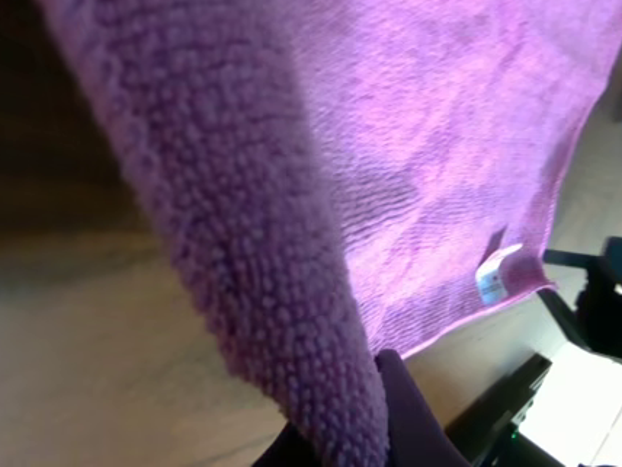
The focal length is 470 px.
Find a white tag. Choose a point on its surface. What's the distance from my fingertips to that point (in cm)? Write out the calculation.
Where the fingertips would meet: at (354, 373), depth ≈ 9.5 cm
White tag: at (493, 291), depth ≈ 26.0 cm
Forward = object depth - fingertip depth = 26.0 - 9.5 = 16.5 cm
Right of the fingertips ≈ 7.5 cm
Down from the fingertips ≈ 1.3 cm
Total distance = sqrt(forward^2 + right^2 + down^2) = sqrt(16.5^2 + 7.5^2 + 1.3^2) = 18.2 cm
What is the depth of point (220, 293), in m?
0.072
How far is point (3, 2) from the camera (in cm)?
6.3
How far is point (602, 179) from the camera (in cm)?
42.4
